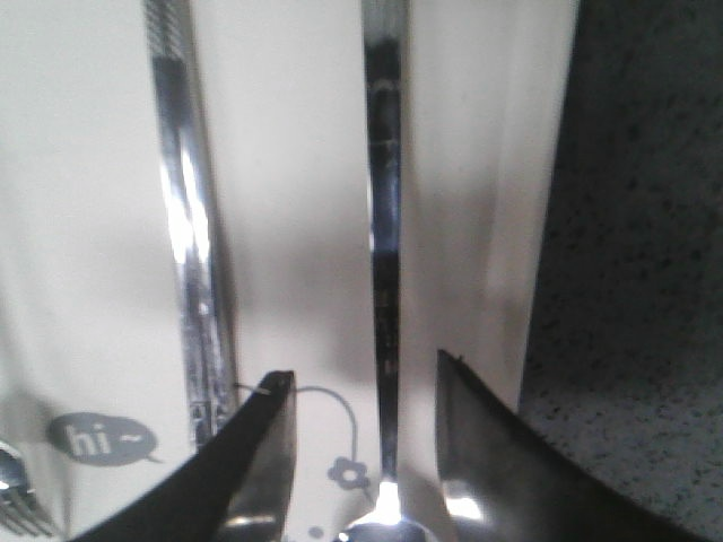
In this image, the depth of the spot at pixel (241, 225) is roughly 0.14 metres.
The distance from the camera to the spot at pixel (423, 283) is 0.14 metres.
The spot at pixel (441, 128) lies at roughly 0.13 metres from the camera.
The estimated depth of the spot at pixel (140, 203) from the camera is 0.14 metres.
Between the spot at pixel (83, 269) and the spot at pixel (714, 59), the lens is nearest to the spot at pixel (714, 59).
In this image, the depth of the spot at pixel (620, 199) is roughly 0.13 metres.
